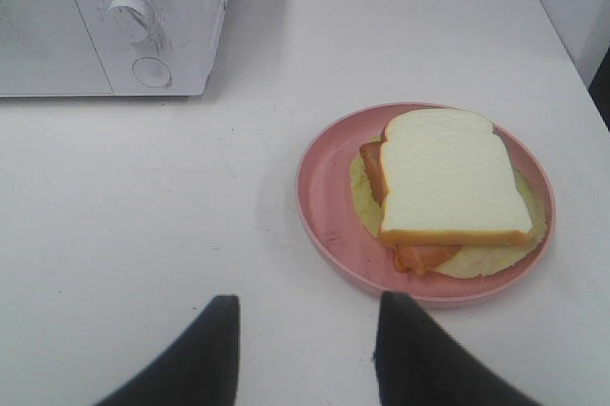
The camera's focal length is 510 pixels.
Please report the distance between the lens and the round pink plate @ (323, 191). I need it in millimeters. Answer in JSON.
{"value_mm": 450}
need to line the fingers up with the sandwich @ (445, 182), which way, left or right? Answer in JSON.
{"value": "right"}
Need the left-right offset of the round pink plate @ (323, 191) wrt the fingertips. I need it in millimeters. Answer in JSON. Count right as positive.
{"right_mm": 20}
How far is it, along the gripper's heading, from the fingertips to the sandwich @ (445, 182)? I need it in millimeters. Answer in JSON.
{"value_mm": 270}
